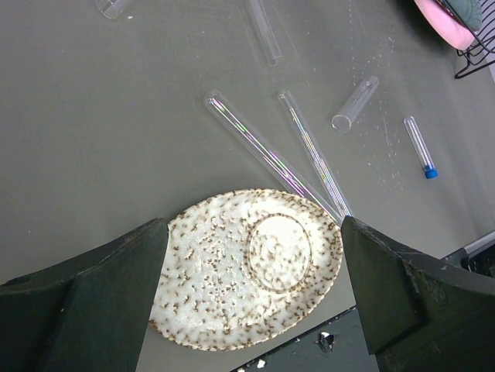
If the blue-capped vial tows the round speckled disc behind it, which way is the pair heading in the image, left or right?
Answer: right
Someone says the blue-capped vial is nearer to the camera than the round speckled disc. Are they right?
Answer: no
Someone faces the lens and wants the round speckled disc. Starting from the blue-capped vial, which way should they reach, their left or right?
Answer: right
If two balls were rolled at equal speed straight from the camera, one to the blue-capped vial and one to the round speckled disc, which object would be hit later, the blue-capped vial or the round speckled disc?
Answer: the blue-capped vial
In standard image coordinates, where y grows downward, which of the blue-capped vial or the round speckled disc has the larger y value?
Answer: the round speckled disc
